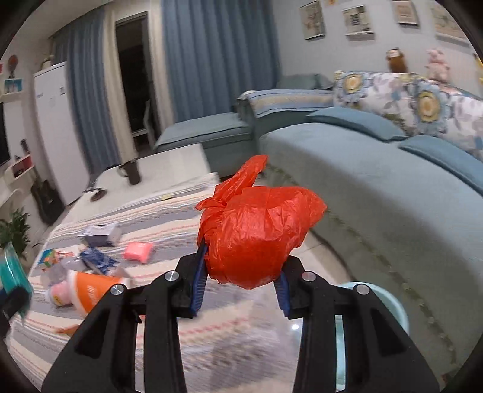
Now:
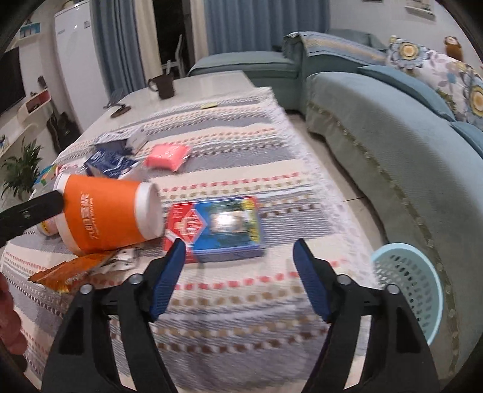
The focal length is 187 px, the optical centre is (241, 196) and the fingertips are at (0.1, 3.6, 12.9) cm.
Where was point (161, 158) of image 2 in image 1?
[133, 254]
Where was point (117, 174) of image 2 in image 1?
[106, 270]
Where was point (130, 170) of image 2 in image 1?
[115, 269]
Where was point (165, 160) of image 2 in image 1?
[136, 255]
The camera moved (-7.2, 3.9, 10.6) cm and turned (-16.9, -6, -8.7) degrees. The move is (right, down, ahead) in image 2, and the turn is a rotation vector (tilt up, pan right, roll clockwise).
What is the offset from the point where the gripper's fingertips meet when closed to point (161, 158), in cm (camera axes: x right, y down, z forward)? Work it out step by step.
Match in image 1: (133, 254)
Lens distortion: too large to triangulate
Estimated depth ≈ 24.3 cm
Right of the camera ≈ -11.3 cm
Down from the camera ≈ -5.3 cm
From the fingertips = (right, down, depth) - fingertips = (-11.3, -5.3, 24.3) - (0.1, 3.6, 12.9) = (-11.4, -8.9, 11.4) cm
Would the fingertips close on that exact spot? no
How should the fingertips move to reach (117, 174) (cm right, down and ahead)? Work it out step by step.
Match in image 1: (106, 270)
Lens distortion: too large to triangulate
Estimated depth ≈ 17.4 cm
Right of the camera ≈ -13.8 cm
Down from the camera ≈ -2.4 cm
From the fingertips = (right, down, depth) - fingertips = (-13.8, -2.4, 17.4) - (0.1, 3.6, 12.9) = (-13.9, -6.0, 4.5) cm
Would the fingertips close on that exact spot? no
